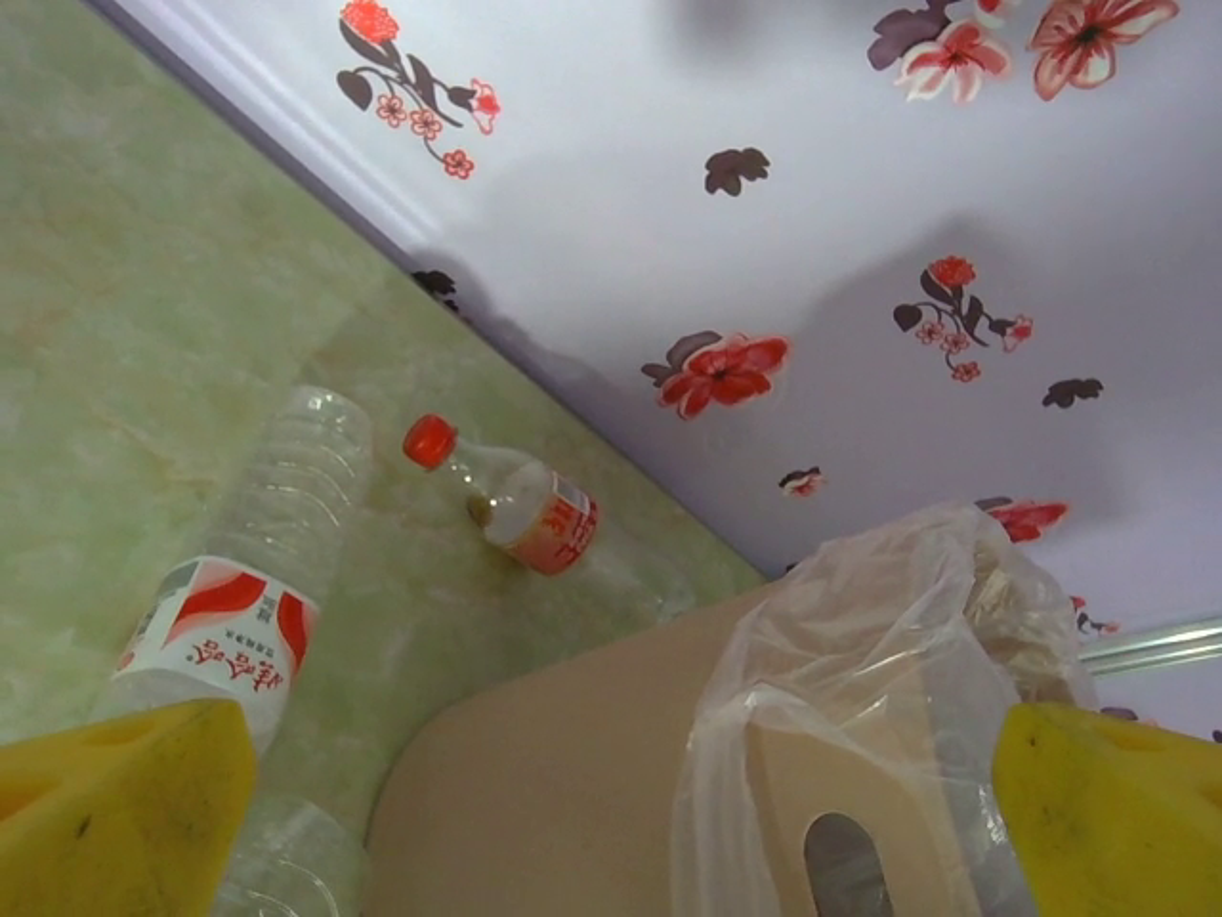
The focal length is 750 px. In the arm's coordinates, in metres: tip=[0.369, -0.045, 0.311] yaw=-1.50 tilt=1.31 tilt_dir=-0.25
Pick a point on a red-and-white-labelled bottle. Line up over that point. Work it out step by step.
Red-and-white-labelled bottle: pixel (239, 612)
Going straight down, the gripper lands: left of the image
Gap right in the image ≈ 0.036 m
Gap up in the image ≈ 0.095 m
Image right, in the arm's axes = (cos(yaw), sin(yaw)) = (cos(-1.50), sin(-1.50)) = (0.071, -0.997)
Image up, in the arm's axes = (-sin(yaw), cos(yaw)) = (0.997, 0.071)
Move = gap right · image right + gap up · image up = 0.036 · (0.071, -0.997) + 0.095 · (0.997, 0.071) = (0.097, -0.029) m
New position = tip + move = (0.369, -0.045) + (0.097, -0.029) = (0.466, -0.074) m
Length of the move = √(0.097² + (-0.029)²) = 0.101 m
Lined up before moving (within 0.02 m)? 0.101 ≥ 0.02, so no
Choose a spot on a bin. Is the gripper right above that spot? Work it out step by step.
Bin: pixel (573, 784)
Going straight down, the gripper lands: left of the image
Gap right in the image ≈ 0.147 m
Gap up in the image ≈ 0.041 m
Image right, in the arm's axes = (cos(yaw), sin(yaw)) = (cos(-1.50), sin(-1.50)) = (0.071, -0.997)
Image up, in the arm's axes = (-sin(yaw), cos(yaw)) = (0.997, 0.071)
Move = gap right · image right + gap up · image up = 0.147 · (0.071, -0.997) + 0.041 · (0.997, 0.071) = (0.051, -0.144) m
New position = tip + move = (0.369, -0.045) + (0.051, -0.144) = (0.420, -0.189) m
Length of the move = √(0.051² + (-0.144)²) = 0.153 m
Lined up (within 0.02 m)? 0.153 ≥ 0.02, so no
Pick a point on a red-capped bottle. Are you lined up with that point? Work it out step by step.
Red-capped bottle: pixel (506, 501)
Going straight down, the gripper lands: left of the image
Gap right in the image ≈ 0.183 m
Gap up in the image ≈ 0.235 m
Image right, in the arm's axes = (cos(yaw), sin(yaw)) = (cos(-1.50), sin(-1.50)) = (0.071, -0.997)
Image up, in the arm's axes = (-sin(yaw), cos(yaw)) = (0.997, 0.071)
Move = gap right · image right + gap up · image up = 0.183 · (0.071, -0.997) + 0.235 · (0.997, 0.071) = (0.247, -0.166) m
New position = tip + move = (0.369, -0.045) + (0.247, -0.166) = (0.616, -0.211) m
Length of the move = √(0.247² + (-0.166)²) = 0.298 m
Lined up (within 0.02 m)? 0.298 ≥ 0.02, so no
